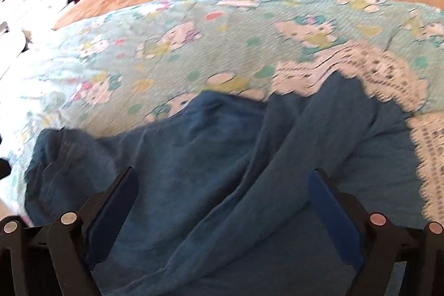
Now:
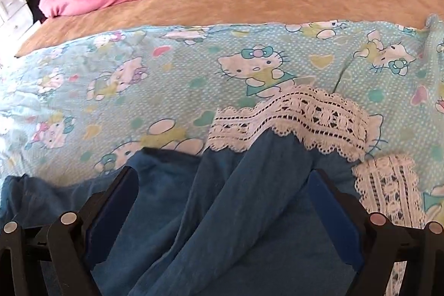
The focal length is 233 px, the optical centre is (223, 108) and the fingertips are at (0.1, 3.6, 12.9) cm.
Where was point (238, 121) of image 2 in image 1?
[300, 72]
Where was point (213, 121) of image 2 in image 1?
[275, 72]
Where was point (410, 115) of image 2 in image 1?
out of view
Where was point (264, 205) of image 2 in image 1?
[337, 143]
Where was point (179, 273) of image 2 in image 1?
[249, 213]
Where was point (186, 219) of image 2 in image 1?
[256, 155]
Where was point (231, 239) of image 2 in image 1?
[306, 175]
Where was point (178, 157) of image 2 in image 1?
[244, 99]
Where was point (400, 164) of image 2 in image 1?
out of view
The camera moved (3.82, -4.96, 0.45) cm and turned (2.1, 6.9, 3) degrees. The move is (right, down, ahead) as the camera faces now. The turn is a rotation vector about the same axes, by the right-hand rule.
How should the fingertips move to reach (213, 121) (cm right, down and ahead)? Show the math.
Match in image 1: (275, 72)
Lens distortion: small
Without the rotation = (275, 72) rotated by (-2.1, -6.9, -3) degrees = (244, 79)
Parallax in y = 79 - 121 = -42 px
Pixels from centre = 79 - 108 = -29 px
Depth = (focal length * move down - pixels from centre * move ahead) / parallax = (233 * (-4.96) - (-29) * 0.45) / (-42) = (-1155.68 - (-13.05)) / (-42) = -1142.63 / (-42) = 27.2 cm
Right of the camera = (x - centre x) * depth / focal length = (213 - 223) * 27.2 / 233 = -1.2 cm
Down from the camera = (y - centre y) * depth / focal length = (121 - 108) * 27.2 / 233 = 1.5 cm
From the fingertips = (right, down, depth) - fingertips = (-1.2, 1.5, 27.2) - (0.1, 3.6, 12.9) = (-1.3, -2.1, 14.3) cm
Between the fingers? no
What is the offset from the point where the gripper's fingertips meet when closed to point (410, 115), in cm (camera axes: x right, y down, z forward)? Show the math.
Match in image 1: out of view, so can't triangulate
Estimated depth ≈ 22.0 cm
Right of the camera ≈ 23.4 cm
Down from the camera ≈ 0.9 cm
From the fingertips = (right, down, depth) - fingertips = (23.4, 0.9, 22.0) - (0.1, 3.6, 12.9) = (23.3, -2.7, 9.1) cm
Between the fingers? no
